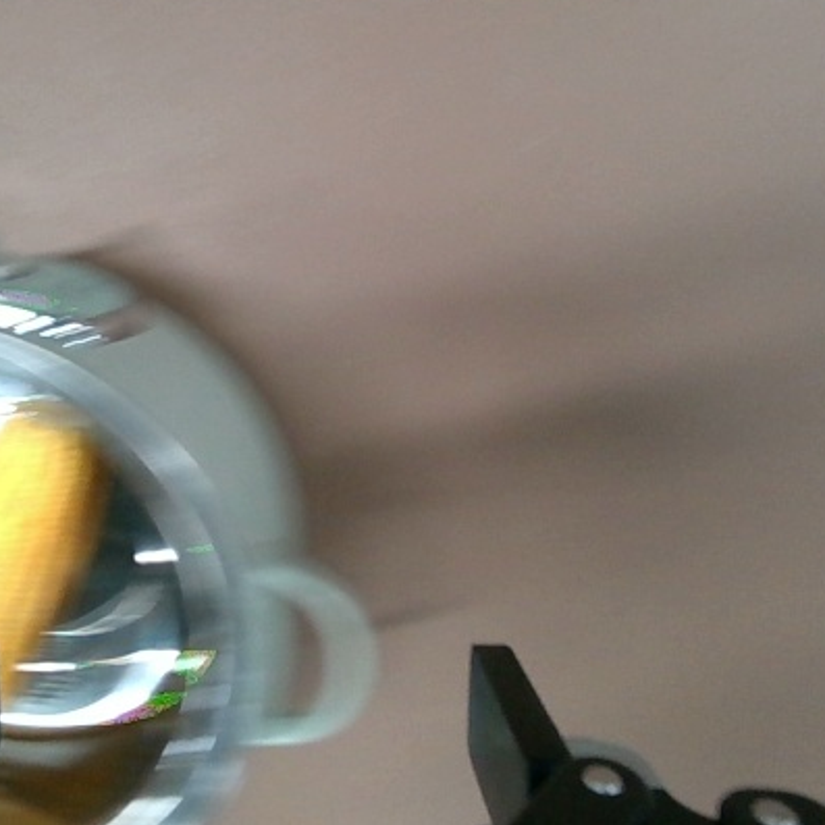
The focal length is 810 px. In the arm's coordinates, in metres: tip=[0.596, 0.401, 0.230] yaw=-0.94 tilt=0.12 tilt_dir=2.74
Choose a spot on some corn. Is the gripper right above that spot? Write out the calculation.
Corn: at (19, 533)
Where the gripper would land: (314, 410)
Offset right in the image ≈ -0.114 m
Offset up in the image ≈ -0.032 m
Image right, in the arm's axes = (cos(yaw), sin(yaw)) = (cos(-0.94), sin(-0.94)) = (0.590, -0.808)
Image up, in the arm's axes = (-sin(yaw), cos(yaw)) = (0.808, 0.590)
Move = offset right × image right + offset up × image up = -0.114 × (0.590, -0.808) + (-0.032) × (0.808, 0.590) = (-0.093, 0.073) m
Goal = tip + move = (0.596, 0.401) + (-0.093, 0.073) = (0.503, 0.474) m
Distance to move = √((-0.093)² + 0.073²) = 0.118 m
Lined up (within 0.02 m)? 0.118 ≥ 0.02, so no
